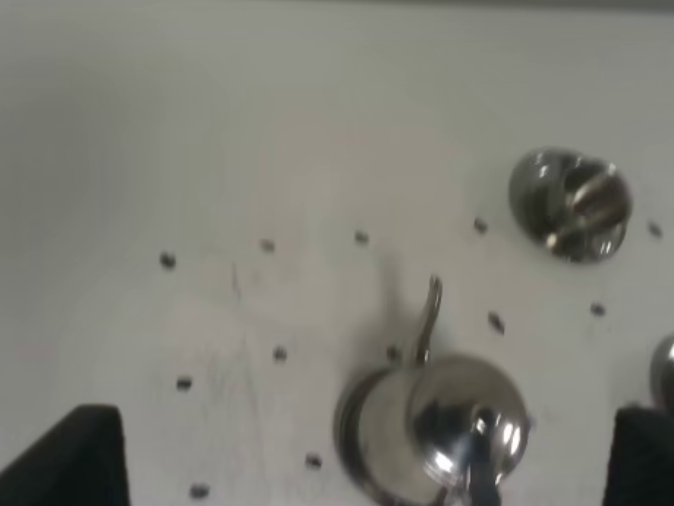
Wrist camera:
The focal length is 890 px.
<question>Kindly provide the distance between the teapot seen at (x=438, y=433) and point (x=444, y=52).</question>
<answer>approx 13.5 in</answer>
<question>Is the camera closer to the teapot seen at (x=438, y=433) than to point (x=202, y=11)? (Y/N)</question>
<answer>Y.</answer>
<question>What's the camera depth reading for point (x=444, y=52)?</question>
<answer>Around 27.6 in.</answer>
<question>What's the straight distance from point (x=635, y=56) over to point (x=592, y=270)?</question>
<answer>Around 8.6 in, point to point.</answer>
